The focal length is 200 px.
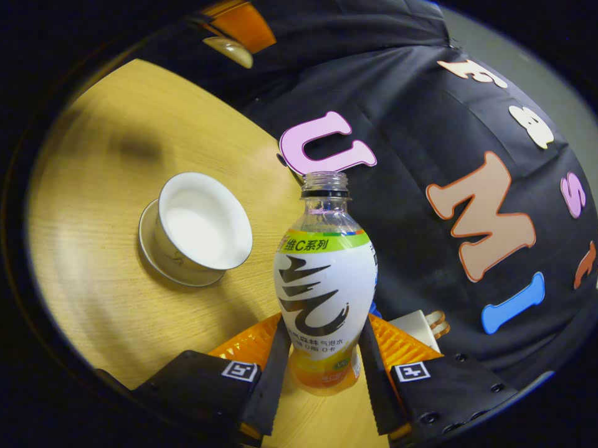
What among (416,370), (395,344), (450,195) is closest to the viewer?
(416,370)

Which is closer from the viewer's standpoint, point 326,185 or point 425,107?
point 326,185

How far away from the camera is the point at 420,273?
1.725ft

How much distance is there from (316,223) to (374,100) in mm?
820

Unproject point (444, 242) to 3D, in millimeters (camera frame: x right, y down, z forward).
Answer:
(447, 65, 494)

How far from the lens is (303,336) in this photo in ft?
0.324

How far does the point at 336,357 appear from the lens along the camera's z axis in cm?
9.8

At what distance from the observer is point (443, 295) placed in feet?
1.553

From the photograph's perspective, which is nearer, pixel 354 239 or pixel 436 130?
pixel 354 239

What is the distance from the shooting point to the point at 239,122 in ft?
1.831

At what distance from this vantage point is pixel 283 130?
768 millimetres

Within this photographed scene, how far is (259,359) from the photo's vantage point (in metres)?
0.080

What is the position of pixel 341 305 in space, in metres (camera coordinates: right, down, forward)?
(0.020, 0.047, 0.090)

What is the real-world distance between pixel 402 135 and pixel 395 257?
0.490 m

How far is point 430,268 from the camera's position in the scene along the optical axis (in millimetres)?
510

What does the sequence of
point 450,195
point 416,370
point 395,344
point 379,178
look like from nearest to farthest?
point 416,370
point 395,344
point 450,195
point 379,178

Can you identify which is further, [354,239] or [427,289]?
[427,289]

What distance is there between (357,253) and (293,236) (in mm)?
35

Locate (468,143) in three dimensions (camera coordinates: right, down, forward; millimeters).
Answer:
(568, -331, 444)

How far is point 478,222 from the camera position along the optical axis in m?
0.430

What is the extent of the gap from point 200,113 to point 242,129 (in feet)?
0.603

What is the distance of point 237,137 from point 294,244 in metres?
0.492

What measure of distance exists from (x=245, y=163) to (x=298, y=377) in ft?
1.499
